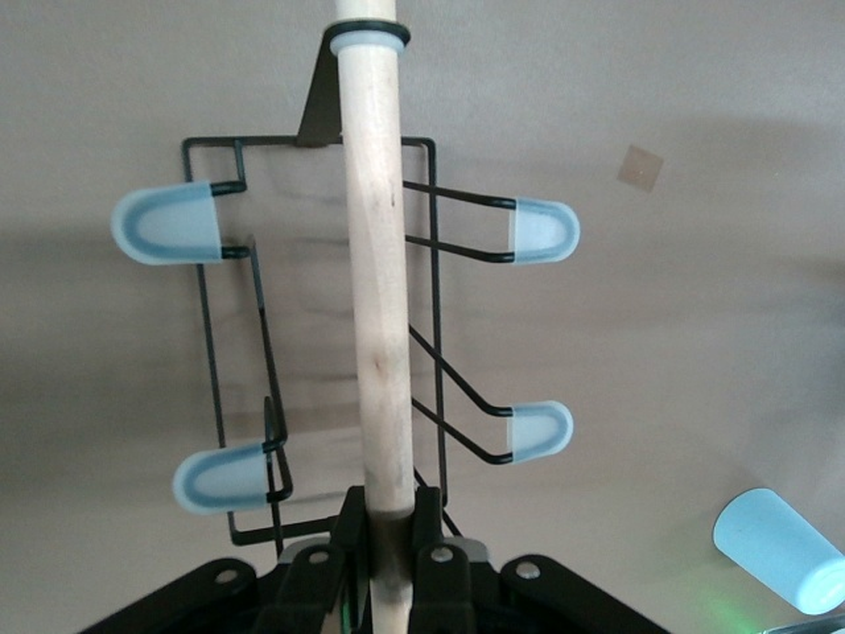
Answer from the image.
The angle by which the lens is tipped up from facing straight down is 23°.
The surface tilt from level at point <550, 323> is 0°.
